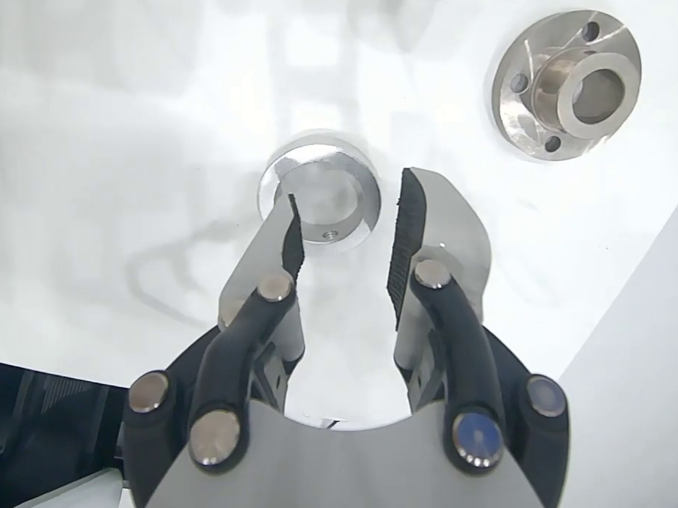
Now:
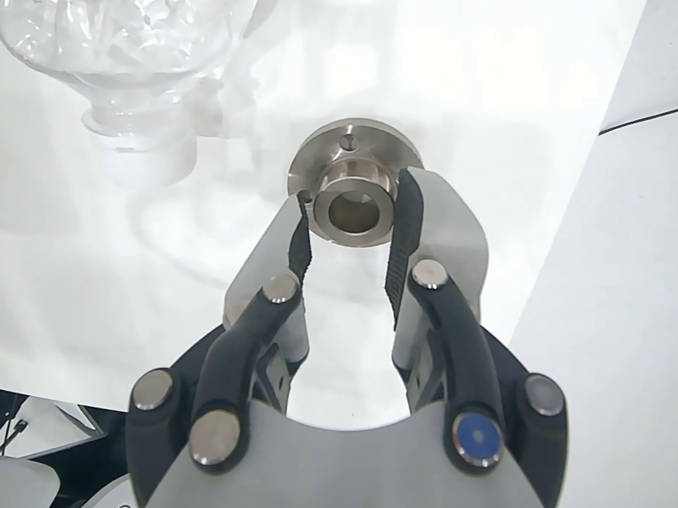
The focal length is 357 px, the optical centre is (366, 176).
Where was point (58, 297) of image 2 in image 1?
[104, 201]
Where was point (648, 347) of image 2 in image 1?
[577, 387]
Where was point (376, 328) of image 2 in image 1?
[490, 268]
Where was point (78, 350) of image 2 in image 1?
[94, 285]
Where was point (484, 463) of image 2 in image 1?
on the gripper
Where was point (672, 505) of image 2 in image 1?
out of view
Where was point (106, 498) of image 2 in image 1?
out of view
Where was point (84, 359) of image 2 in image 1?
[95, 301]
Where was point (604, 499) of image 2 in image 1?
out of view
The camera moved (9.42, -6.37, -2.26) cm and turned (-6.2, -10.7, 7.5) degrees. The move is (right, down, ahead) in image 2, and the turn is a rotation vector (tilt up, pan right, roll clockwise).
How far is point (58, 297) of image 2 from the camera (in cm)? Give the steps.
Match in image 1: (104, 201)
Lens distortion: too large to triangulate
Estimated depth ≈ 20.0 cm
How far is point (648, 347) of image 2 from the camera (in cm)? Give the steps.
Match in image 1: (577, 387)
Lens distortion: too large to triangulate
Estimated depth ≈ 105.8 cm
